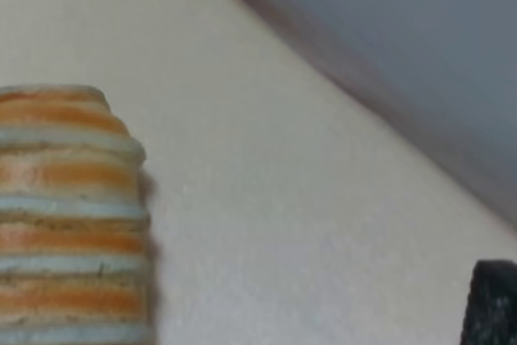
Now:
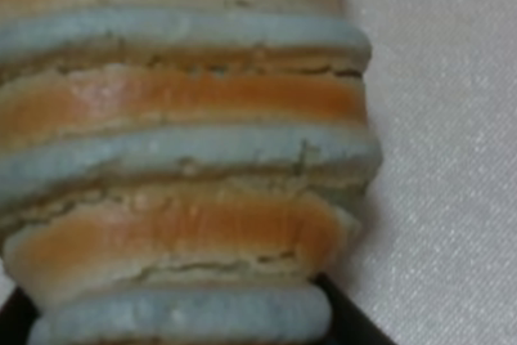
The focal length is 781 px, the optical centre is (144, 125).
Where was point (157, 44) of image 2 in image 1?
[44, 215]
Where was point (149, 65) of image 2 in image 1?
[36, 224]
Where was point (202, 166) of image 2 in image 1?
[53, 273]
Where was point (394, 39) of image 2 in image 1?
[181, 204]
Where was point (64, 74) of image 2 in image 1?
out of view
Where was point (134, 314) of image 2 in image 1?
[24, 334]
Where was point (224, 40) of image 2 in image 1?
[74, 215]
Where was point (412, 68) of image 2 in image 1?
[190, 220]
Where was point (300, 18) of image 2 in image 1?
[110, 205]
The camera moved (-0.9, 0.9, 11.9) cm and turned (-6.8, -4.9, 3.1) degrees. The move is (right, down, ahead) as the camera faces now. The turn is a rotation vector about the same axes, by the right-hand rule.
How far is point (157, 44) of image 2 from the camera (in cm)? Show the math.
In image 1: (44, 215)
Lens distortion: small
Without the rotation = (44, 215) rotated by (6.8, 4.9, -3.1) degrees = (114, 125)
Disparity in y = 125 - 44 = 81 px
Pixels from centre = 125 - 125 = 0 px
Depth = (focal length * move down - pixels from centre * move ahead) / disparity = (781 * 0.9 - 0 * 11.9) / 81 = (702.9 - 0) / 81 = 702.9 / 81 = 8.7 cm
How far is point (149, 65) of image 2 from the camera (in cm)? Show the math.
In image 1: (36, 224)
Lens distortion: small
Without the rotation = (36, 224) rotated by (6.8, 4.9, -3.1) degrees = (107, 134)
Disparity in y = 134 - 65 = 69 px
Pixels from centre = 134 - 125 = 9 px
Depth = (focal length * move down - pixels from centre * move ahead) / disparity = (781 * 0.9 - 9 * 11.9) / 69 = (702.9 - 107.1) / 69 = 595.8 / 69 = 8.6 cm
